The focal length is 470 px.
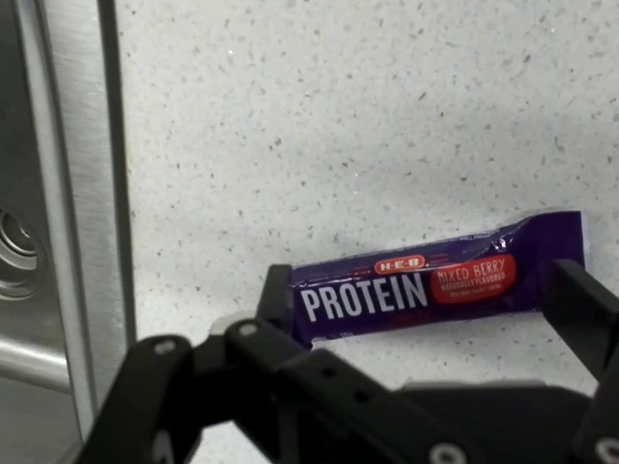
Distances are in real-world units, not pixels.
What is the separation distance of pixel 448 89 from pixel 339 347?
0.464 ft

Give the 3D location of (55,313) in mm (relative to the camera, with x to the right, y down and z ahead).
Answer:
(-252, 81, 482)

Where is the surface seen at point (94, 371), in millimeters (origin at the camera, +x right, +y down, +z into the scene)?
(-134, 87, 302)

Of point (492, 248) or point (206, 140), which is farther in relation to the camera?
point (206, 140)

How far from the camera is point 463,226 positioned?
0.206 meters

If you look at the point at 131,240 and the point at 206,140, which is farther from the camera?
the point at 131,240

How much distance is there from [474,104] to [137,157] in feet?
0.506

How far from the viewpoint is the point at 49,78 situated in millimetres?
219

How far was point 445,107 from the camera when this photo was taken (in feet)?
0.610

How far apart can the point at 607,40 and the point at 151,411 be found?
185mm

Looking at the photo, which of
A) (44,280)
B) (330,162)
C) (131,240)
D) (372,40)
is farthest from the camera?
(44,280)

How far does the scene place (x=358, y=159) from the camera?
203 millimetres

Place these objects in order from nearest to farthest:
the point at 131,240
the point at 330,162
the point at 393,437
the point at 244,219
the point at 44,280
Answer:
1. the point at 393,437
2. the point at 330,162
3. the point at 244,219
4. the point at 131,240
5. the point at 44,280

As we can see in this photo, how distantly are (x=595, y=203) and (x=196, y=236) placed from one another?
183 millimetres

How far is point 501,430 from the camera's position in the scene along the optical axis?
0.082 m

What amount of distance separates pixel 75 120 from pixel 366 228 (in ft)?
0.474

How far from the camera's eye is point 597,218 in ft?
0.628

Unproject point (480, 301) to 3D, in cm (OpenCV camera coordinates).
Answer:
(7.4, 3.0, 20.0)

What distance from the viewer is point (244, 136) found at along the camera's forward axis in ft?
0.691

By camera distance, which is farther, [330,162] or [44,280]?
[44,280]

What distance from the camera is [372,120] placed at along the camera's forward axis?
0.195 m

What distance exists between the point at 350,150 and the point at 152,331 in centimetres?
16.0

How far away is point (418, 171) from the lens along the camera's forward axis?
0.200 m
